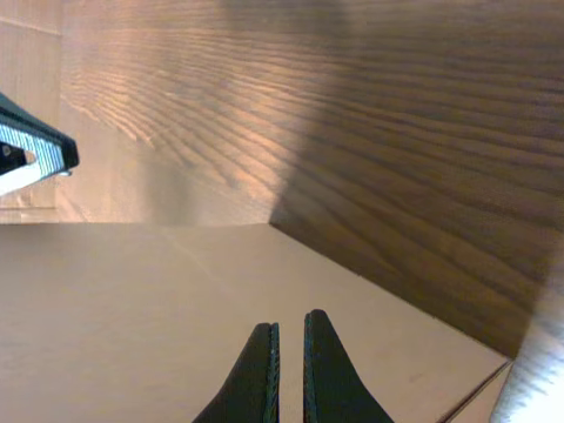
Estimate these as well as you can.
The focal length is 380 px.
(1) What's the distance to point x=310, y=209 from the camera position (inches)? A rough figure will do. Write numbers in words.
Solution: eleven inches
(2) From where this photo was taken, how far away is the lid at pixel x=85, y=317 (inches)? A rough figure will do. Write numbers in words.
Solution: six inches
(3) Give me the depth of point x=141, y=334. I need it in inches. A rough figure will do. Write numbers in words.
Solution: five inches
(4) I want to know how far the lid at pixel x=85, y=317 is from point x=347, y=46. I need it in inches. A rough figure will do. Write numbers in words.
Solution: eight inches
(5) In three-dimensional space, how far apart are point x=141, y=334 and point x=510, y=170 (inches)? A rough figure will do. Write numbers in words.
Solution: seven inches
